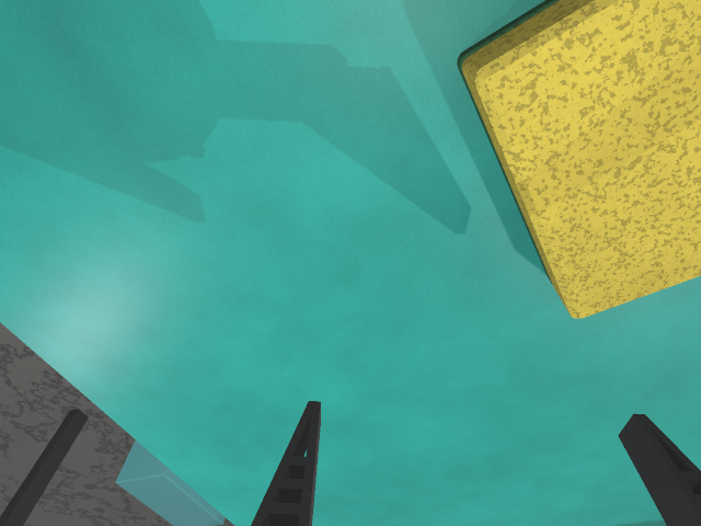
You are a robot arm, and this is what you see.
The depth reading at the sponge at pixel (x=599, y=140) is 98 millimeters.
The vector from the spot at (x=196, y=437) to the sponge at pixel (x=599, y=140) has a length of 225 millimeters.
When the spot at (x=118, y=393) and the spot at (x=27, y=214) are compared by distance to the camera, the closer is the spot at (x=27, y=214).
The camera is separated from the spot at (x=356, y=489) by 250 millimeters.
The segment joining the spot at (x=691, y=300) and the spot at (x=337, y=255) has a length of 137 millimeters.
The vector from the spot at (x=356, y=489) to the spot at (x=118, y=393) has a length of 147 millimeters.
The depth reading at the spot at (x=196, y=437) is 220 millimeters.
